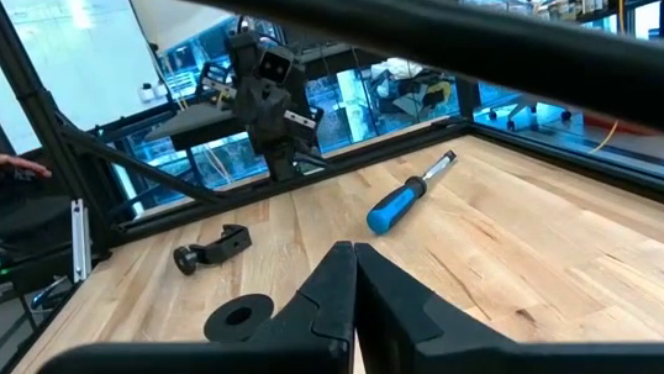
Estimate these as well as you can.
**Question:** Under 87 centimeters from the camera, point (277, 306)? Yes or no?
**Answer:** Yes

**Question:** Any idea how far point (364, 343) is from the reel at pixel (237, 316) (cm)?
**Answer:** 30.7 centimeters

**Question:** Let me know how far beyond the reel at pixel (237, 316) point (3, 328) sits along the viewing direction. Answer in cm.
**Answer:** 186.5 centimeters

